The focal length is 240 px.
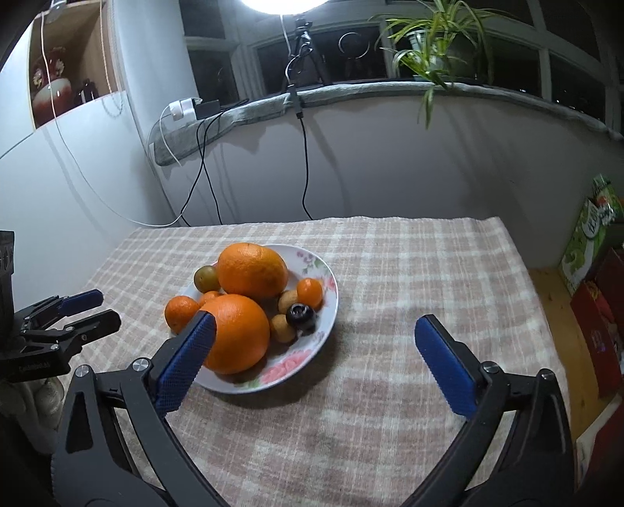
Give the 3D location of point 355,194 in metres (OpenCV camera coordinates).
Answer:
(0.087, -0.111, 0.494)

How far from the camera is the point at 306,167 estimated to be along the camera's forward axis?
48.2 cm

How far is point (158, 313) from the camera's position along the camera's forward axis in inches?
10.66

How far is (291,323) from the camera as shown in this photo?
0.19 metres

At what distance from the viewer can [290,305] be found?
0.20m

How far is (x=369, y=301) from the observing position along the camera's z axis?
23.4 cm

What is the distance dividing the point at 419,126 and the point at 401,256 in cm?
26.1

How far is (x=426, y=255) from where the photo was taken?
267 millimetres

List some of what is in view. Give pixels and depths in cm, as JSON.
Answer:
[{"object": "white floral plate", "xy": [285, 371], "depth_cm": 16.0}, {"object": "dark fruit", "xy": [299, 314], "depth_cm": 18.8}, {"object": "kumquat", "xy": [309, 293], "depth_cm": 20.7}]

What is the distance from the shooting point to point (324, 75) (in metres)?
0.41

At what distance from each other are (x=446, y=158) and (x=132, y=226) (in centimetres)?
77.8

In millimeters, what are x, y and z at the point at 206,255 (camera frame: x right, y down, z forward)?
(-173, 14, 359)

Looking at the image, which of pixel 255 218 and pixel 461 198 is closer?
pixel 461 198

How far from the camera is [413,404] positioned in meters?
0.14

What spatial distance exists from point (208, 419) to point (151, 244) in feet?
1.35

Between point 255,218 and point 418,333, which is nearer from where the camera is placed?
point 418,333

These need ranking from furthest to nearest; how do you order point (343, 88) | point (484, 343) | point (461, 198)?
point (461, 198) → point (343, 88) → point (484, 343)

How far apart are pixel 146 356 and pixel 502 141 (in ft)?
2.16
